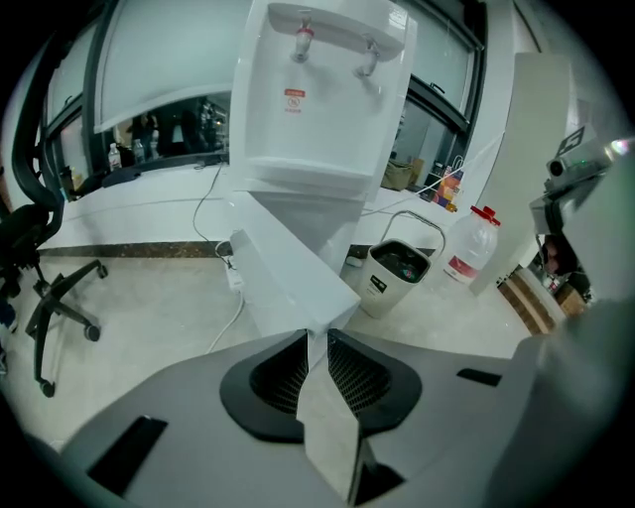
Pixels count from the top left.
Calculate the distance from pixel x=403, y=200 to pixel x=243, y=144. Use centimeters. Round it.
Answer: It's about 75 centimeters.
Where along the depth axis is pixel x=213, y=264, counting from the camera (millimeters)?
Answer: Its depth is about 613 millimeters.
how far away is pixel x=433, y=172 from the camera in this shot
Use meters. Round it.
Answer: It's roughly 0.70 meters from the lens.
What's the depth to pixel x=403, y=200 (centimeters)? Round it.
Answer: I'd estimate 68 centimeters.
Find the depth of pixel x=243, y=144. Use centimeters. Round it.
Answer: Approximately 20 centimeters.
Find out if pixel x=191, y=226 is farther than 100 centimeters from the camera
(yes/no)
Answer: No.
